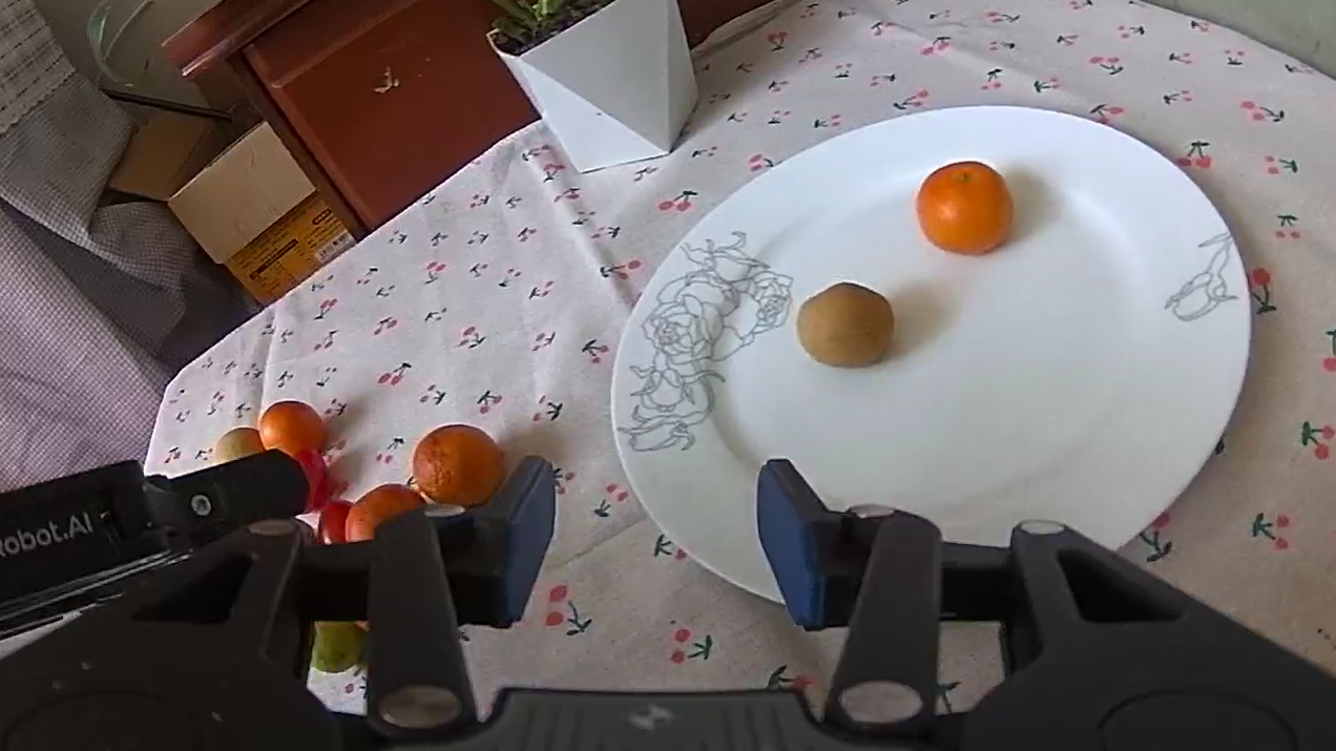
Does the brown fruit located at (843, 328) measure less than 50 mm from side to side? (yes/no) Yes
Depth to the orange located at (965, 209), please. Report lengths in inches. 9.3 in
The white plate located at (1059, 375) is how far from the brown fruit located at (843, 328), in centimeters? 6.7 cm
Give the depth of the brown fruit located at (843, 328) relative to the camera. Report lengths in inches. 9.1 in
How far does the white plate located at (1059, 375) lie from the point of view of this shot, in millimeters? 200 mm
